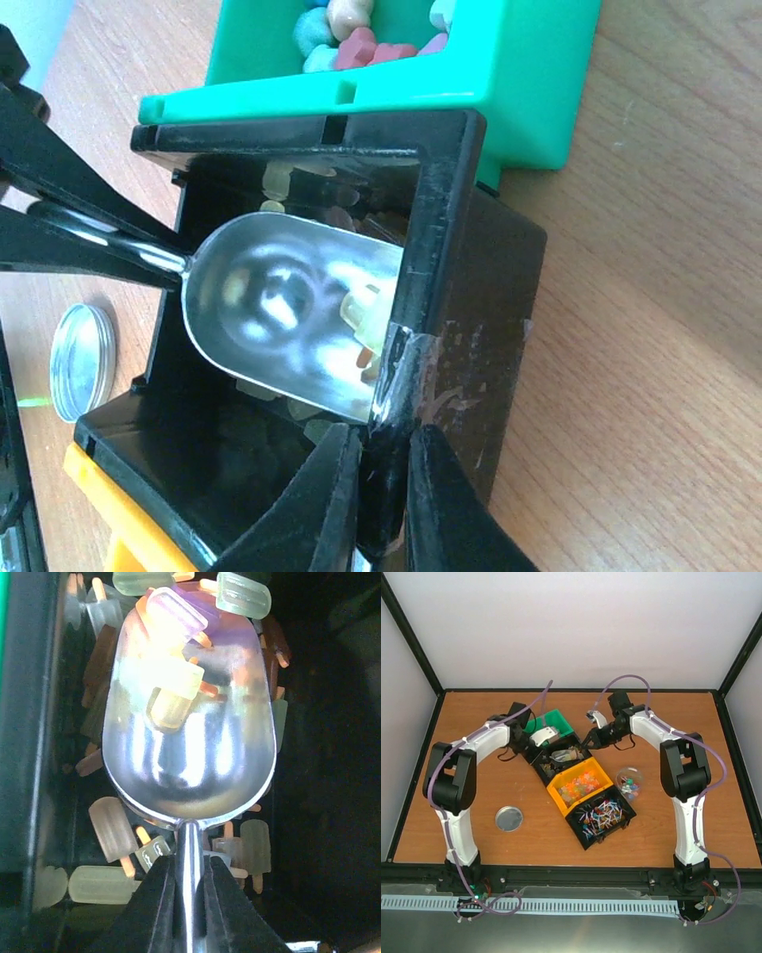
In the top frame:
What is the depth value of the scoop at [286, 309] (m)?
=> 0.167 metres.
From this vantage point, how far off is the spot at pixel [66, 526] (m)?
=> 0.348 metres.
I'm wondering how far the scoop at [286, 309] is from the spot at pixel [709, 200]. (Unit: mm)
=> 134 millimetres.
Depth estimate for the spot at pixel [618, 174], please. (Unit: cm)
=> 14.2 centimetres.
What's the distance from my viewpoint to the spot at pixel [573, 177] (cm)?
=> 15.0 centimetres.
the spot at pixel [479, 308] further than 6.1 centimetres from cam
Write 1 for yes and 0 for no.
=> 1
